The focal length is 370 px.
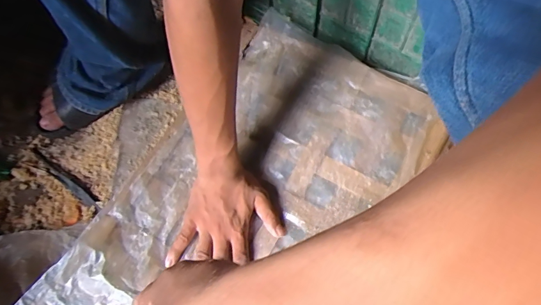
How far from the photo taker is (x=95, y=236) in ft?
1.58

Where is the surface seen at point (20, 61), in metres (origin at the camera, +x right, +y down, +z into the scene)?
(-0.553, -0.202, 0.819)

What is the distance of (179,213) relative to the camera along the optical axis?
0.51m

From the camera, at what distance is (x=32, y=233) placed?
535mm

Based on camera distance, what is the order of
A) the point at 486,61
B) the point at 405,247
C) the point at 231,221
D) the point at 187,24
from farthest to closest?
1. the point at 231,221
2. the point at 187,24
3. the point at 486,61
4. the point at 405,247

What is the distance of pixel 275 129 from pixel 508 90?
0.36 m

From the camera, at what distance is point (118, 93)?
1.951 ft

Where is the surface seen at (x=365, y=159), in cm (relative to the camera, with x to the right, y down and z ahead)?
(13.3, 1.0, 51.8)

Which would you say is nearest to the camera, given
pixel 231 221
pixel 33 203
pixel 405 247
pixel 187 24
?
pixel 405 247

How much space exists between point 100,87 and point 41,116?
4.96 inches

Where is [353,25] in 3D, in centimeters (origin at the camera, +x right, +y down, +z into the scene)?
(12.9, -19.7, 57.5)

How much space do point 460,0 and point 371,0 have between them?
259 millimetres

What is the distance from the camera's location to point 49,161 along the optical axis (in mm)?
615

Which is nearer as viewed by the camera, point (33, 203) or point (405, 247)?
point (405, 247)

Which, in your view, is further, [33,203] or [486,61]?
[33,203]

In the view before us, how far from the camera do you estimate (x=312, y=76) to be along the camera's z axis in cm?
57.3

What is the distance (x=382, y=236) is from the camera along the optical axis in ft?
0.28

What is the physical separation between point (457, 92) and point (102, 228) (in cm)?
44.9

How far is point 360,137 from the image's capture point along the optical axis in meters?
0.53

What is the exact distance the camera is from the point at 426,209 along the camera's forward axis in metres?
0.08

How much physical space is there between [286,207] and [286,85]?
0.617ft

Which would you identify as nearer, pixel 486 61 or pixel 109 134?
pixel 486 61

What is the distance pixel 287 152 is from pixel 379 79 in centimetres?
18.3
